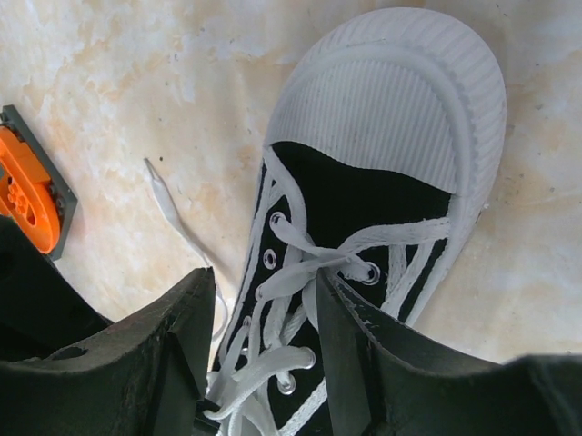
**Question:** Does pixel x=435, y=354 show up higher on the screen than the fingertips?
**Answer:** No.

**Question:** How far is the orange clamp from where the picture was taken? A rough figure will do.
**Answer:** Roughly 39 cm.

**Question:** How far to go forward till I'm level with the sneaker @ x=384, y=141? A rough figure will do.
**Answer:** 2 cm ahead.

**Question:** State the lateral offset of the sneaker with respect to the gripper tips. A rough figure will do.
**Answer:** Roughly 4 cm right.

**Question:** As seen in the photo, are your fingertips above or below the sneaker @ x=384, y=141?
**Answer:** In the photo, the fingertips are below the sneaker @ x=384, y=141.

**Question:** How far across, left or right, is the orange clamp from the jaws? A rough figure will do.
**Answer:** That's 25 cm left.

